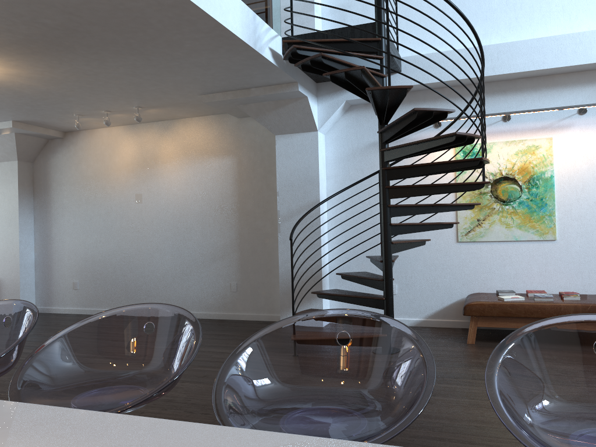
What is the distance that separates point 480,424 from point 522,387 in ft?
7.62

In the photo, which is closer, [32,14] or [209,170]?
[32,14]

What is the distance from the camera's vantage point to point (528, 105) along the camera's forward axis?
6120 mm

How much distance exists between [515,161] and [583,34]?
152cm

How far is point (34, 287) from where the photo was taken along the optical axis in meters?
8.74

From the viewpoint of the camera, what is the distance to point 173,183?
7.81 m

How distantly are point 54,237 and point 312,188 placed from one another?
15.4 ft

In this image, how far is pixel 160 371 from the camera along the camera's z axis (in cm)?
160

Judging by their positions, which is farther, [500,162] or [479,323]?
[500,162]

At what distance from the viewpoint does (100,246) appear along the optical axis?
8281 mm

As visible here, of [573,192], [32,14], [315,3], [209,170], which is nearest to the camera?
[32,14]

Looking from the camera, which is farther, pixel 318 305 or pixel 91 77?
pixel 318 305

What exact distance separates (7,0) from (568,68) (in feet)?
18.2

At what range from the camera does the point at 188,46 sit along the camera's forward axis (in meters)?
4.81

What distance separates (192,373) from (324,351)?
3486 millimetres

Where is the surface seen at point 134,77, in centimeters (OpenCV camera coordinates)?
(-180, -161, 568)

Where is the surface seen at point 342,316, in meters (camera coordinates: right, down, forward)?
(0.12, 0.26, 1.44)

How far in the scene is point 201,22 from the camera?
4263mm

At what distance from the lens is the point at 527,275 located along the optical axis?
6.11 metres

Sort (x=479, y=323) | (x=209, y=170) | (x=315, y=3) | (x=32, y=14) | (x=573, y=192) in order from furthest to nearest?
(x=209, y=170) → (x=573, y=192) → (x=479, y=323) → (x=315, y=3) → (x=32, y=14)

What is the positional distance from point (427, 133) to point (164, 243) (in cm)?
416

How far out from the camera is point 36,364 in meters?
1.51

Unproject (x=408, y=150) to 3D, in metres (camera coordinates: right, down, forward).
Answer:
(1.05, -0.69, 4.89)
